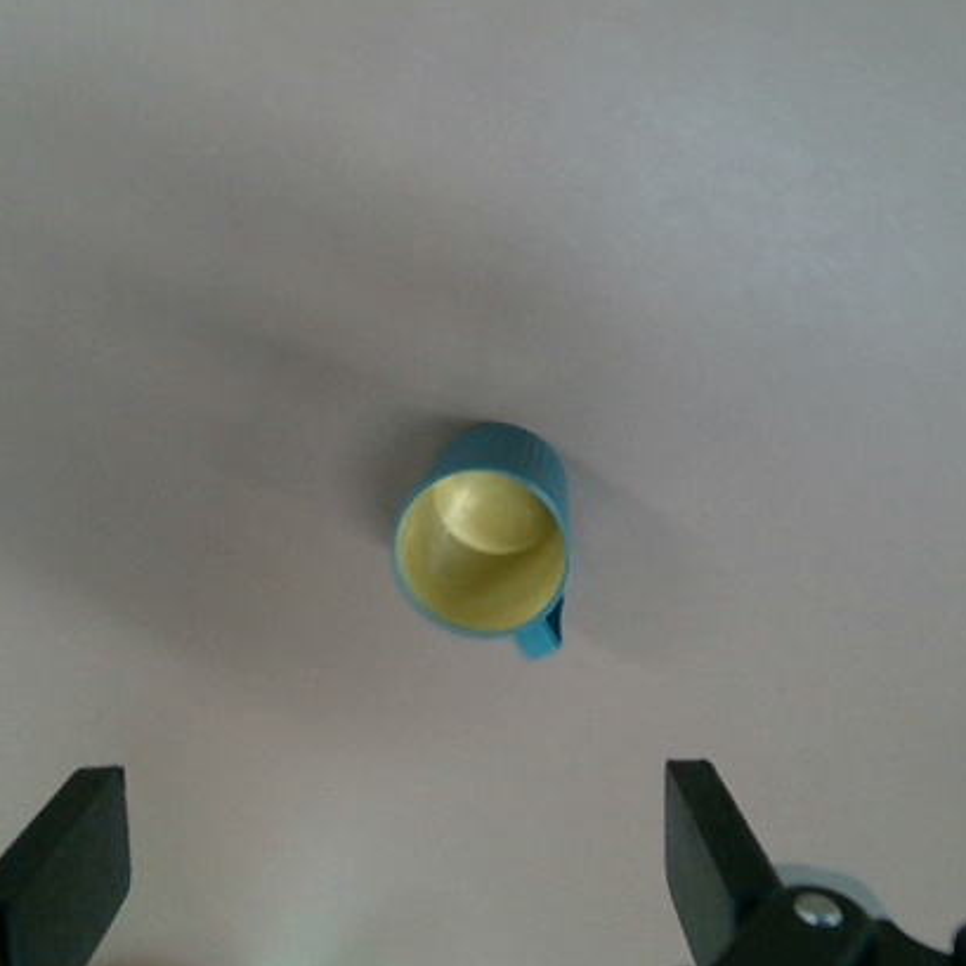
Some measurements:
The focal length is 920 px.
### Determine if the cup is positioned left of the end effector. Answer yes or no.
No

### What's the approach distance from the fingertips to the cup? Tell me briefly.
The gripper's remaining advance to be level with the cup is 0.336 m.

